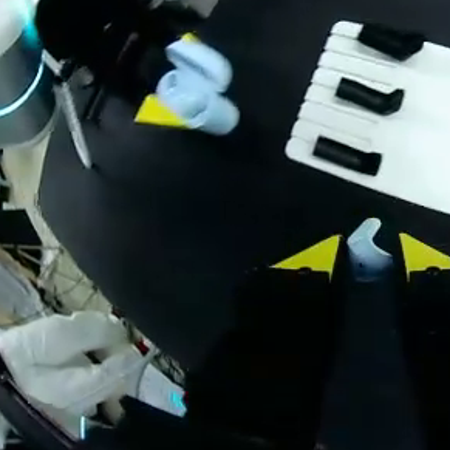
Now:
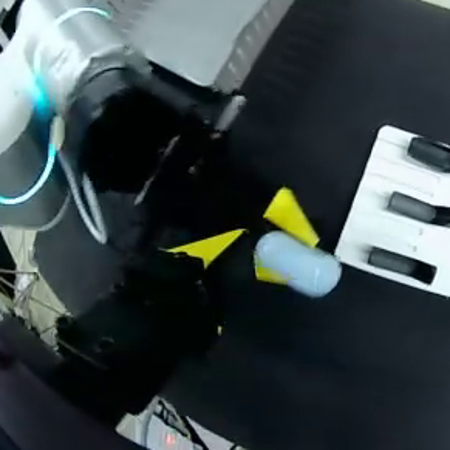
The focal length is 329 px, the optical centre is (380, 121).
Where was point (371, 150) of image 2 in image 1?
[325, 45]
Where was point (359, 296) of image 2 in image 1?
[310, 196]
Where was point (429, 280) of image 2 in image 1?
[373, 172]
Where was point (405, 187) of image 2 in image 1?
[357, 77]
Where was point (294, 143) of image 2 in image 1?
[256, 47]
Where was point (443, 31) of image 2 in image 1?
out of view
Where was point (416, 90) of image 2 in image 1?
out of view
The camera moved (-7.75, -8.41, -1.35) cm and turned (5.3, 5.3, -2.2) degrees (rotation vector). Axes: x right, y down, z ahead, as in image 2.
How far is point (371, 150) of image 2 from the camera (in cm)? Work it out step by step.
Match in image 1: (325, 45)
Lens distortion: small
Without the rotation = (325, 45) rotated by (-5.3, -5.3, 2.2) degrees = (297, 73)
Disparity in y = 73 - 150 = -77 px
Pixels from centre = 73 - 121 = -48 px
Depth = (focal length × move down - pixels from centre × move ahead) / disparity = (329 × (-8.41) - (-48) × (-1.35)) / (-77) = (-2766.89 - 64.8) / (-77) = -2831.69 / (-77) = 36.8 cm
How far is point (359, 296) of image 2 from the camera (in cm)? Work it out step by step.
Match in image 1: (310, 196)
Lens distortion: too large to triangulate
Depth by eye ≈ 30.7 cm
